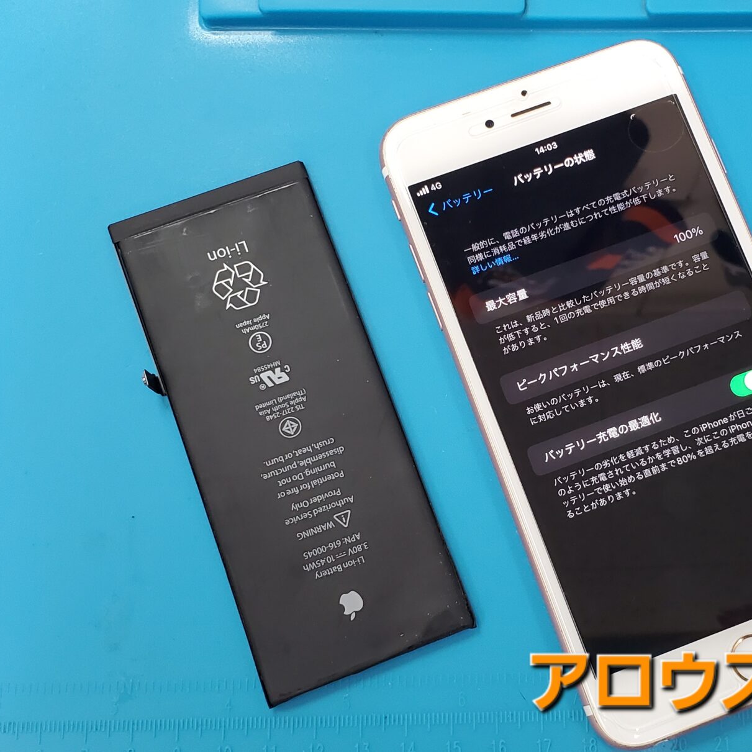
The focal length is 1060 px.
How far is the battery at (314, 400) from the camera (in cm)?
24.6
